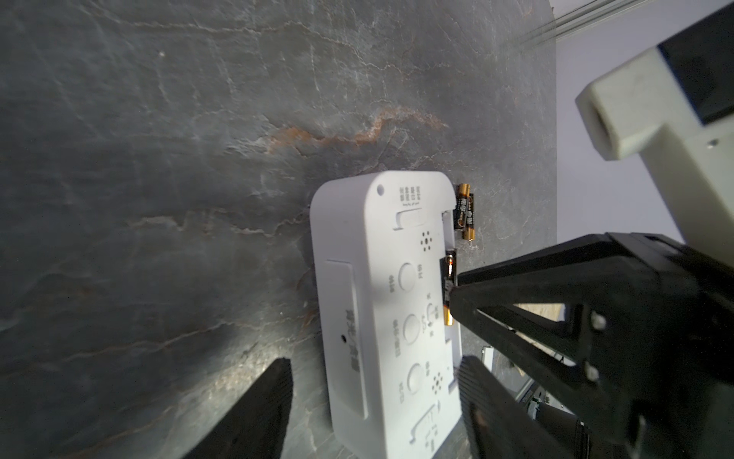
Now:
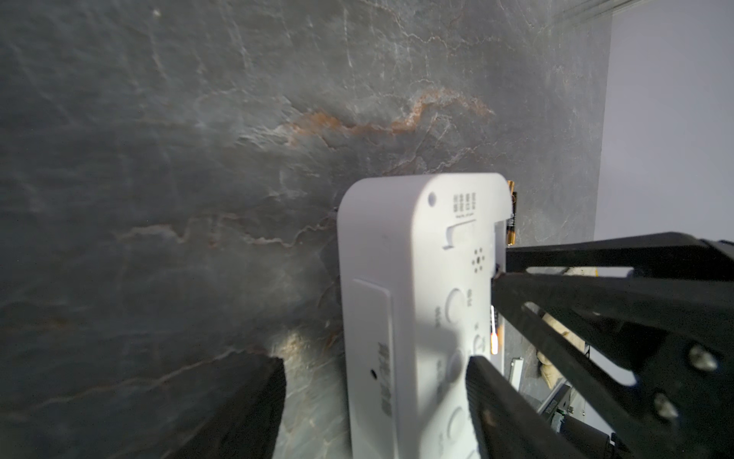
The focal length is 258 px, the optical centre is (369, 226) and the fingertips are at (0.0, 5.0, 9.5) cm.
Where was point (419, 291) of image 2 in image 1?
[374, 262]
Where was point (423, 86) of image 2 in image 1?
[382, 105]
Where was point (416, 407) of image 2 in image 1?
[377, 357]
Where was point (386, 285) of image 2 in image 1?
[349, 260]
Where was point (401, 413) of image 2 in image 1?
[366, 365]
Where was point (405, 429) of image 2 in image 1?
[370, 379]
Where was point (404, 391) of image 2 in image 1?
[367, 345]
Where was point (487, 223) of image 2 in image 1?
[433, 212]
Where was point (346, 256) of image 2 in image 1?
[317, 244]
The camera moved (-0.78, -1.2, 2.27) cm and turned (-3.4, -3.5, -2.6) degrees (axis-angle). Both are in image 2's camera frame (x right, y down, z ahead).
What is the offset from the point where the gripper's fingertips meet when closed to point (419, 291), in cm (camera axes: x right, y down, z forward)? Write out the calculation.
In image 1: (374, 262)
Lens distortion: small
Without the rotation = (374, 262) rotated by (3.4, 3.5, 2.6) degrees = (388, 247)
Disparity in y = 247 - 291 = -44 px
Pixels from centre = 247 - 226 = 21 px
Depth = (focal length × move down - pixels from centre × move ahead) / disparity = (258 × (-1.2) - 21 × 2.27) / (-44) = (-309.6 - 47.67) / (-44) = -357.27 / (-44) = 8.1 cm
Right of the camera ≈ 1.6 cm
Down from the camera ≈ 1.9 cm
Offset = (right, down, depth) - fingertips = (1.6, 1.9, 8.1) - (0.0, 5.0, 9.5) = (1.6, -3.1, -1.4) cm
Between the fingers? no
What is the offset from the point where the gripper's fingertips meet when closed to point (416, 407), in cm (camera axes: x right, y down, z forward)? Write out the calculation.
In image 1: (377, 357)
Lens distortion: small
Without the rotation = (377, 357) rotated by (3.4, 3.5, 2.6) degrees = (387, 339)
Disparity in y = 339 - 407 = -68 px
Pixels from centre = 339 - 226 = 113 px
Depth = (focal length × move down - pixels from centre × move ahead) / disparity = (258 × (-1.2) - 113 × 2.27) / (-68) = (-309.6 - 256.51) / (-68) = -566.11 / (-68) = 8.3 cm
Right of the camera ≈ 1.5 cm
Down from the camera ≈ 5.5 cm
Offset = (right, down, depth) - fingertips = (1.5, 5.5, 8.3) - (0.0, 5.0, 9.5) = (1.5, 0.5, -1.2) cm
Between the fingers? yes
